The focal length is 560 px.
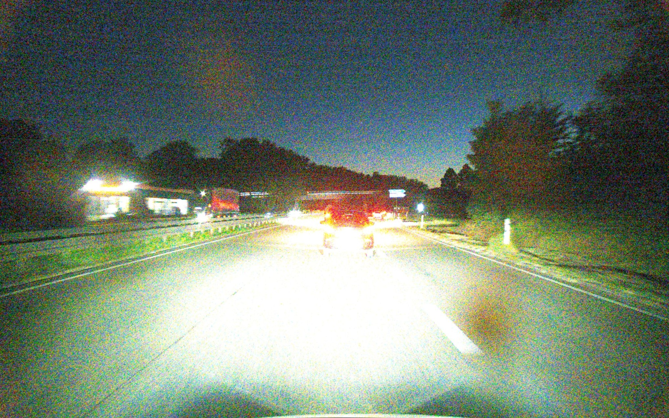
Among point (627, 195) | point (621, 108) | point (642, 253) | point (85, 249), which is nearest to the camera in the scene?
point (85, 249)

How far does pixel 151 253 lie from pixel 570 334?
14.4 meters

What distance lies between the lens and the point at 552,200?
851 inches

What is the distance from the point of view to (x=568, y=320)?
801cm

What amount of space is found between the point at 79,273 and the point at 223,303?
5467mm

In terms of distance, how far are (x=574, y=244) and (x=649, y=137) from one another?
13.9ft

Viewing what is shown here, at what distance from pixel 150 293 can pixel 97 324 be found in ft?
9.05

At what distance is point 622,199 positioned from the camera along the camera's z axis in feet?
59.0

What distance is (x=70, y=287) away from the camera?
10.7m

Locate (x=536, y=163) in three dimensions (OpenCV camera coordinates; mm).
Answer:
(9693, -1955, 27755)

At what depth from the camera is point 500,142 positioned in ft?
92.2

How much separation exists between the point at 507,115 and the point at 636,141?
12694mm

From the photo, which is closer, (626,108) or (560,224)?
(626,108)

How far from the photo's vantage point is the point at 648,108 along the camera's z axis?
15.4 m

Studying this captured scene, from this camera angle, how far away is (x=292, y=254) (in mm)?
18575

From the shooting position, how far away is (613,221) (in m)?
18.2

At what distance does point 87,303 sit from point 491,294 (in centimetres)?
693

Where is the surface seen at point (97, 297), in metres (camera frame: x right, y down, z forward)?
(-4.07, 1.48, 9.45)

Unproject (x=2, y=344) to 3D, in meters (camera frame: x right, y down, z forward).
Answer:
(-3.74, 1.46, 6.23)

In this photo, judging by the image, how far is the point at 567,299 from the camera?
32.2 ft

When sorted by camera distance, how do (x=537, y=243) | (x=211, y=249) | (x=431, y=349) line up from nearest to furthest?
(x=431, y=349)
(x=211, y=249)
(x=537, y=243)

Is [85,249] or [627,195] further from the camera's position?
[627,195]

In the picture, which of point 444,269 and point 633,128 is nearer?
point 444,269
